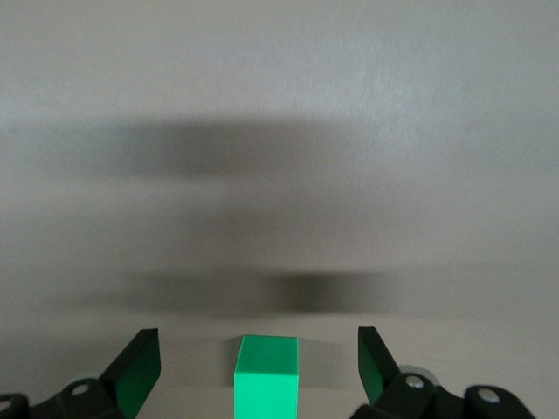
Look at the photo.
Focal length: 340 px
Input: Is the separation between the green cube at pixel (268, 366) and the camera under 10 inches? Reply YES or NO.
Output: YES
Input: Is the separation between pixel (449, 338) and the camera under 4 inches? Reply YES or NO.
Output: NO
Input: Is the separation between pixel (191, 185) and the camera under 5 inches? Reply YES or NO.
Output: NO
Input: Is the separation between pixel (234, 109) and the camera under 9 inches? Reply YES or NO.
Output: YES
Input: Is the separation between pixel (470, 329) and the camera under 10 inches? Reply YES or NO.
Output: YES
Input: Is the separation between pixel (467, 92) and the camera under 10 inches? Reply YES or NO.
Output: YES
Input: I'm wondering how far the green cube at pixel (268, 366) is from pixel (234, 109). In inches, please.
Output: roughly 5.5 inches
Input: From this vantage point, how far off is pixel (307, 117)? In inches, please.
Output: About 6.8 inches.
